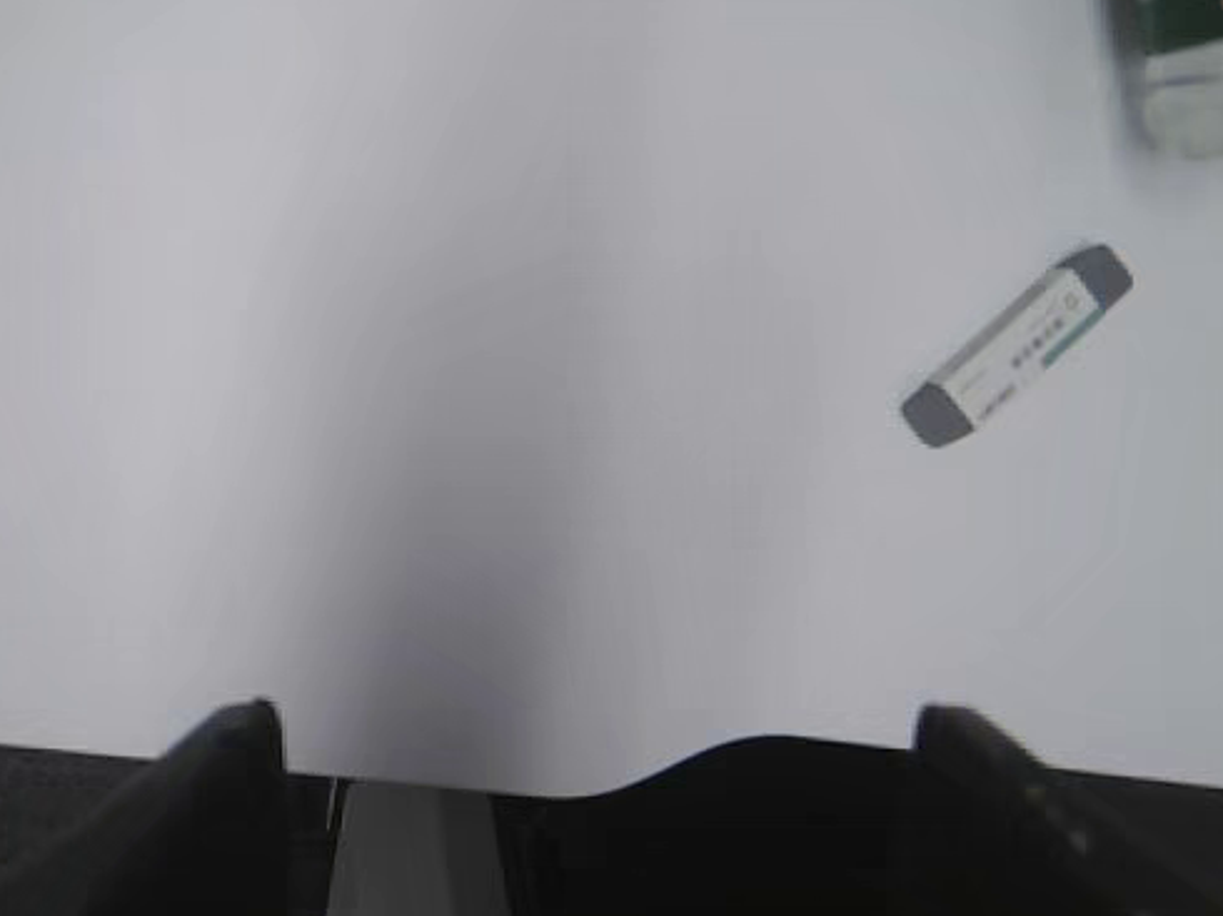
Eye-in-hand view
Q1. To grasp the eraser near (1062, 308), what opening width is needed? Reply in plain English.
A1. The span of the eraser near (1062, 308) from edge to edge is 19 mm.

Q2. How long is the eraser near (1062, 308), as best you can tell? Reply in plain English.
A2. Based on the photo, the length of the eraser near (1062, 308) is estimated at 66 mm.

